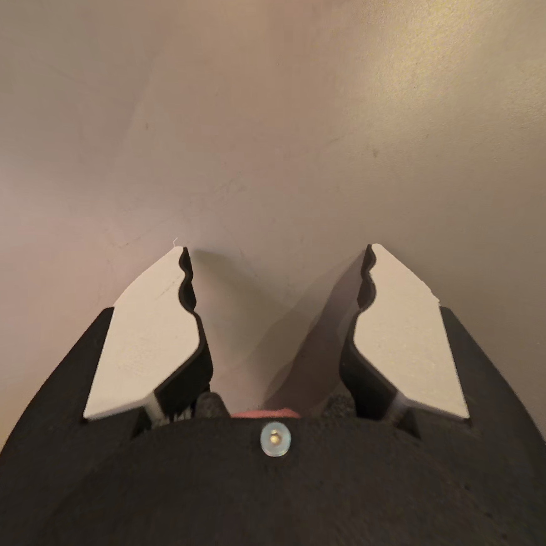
[request] Looking at this photo, is the spot at pixel <380, 346> or the spot at pixel <342, 207> farther from where the picture was taken?
[reply] the spot at pixel <342, 207>
[request] Looking at this photo, is the spot at pixel <27, 393> or the spot at pixel <500, 280> farther from where the picture was taken?
[reply] the spot at pixel <27, 393>
[request] Depth reading at the spot at pixel <297, 349>?
[reply] roughly 14.4cm
[request] Using depth, how far is the spot at pixel <500, 280> from the spot at pixel <297, 349>?
[reply] roughly 11.7cm
[request] What's the distance from my viewpoint to the spot at pixel <451, 145>?
[reply] roughly 13.5cm
[request] quick q: the spot at pixel <402, 163> under 30cm from the cam?
[reply] yep
[request] How distant is the spot at pixel <402, 163> from the spot at pixel <380, 346>?
[reply] roughly 11.3cm
[request] Not the pixel distance, the real one: how far is the spot at pixel <342, 207> from the spot at pixel <27, 393>?
[reply] roughly 21.6cm
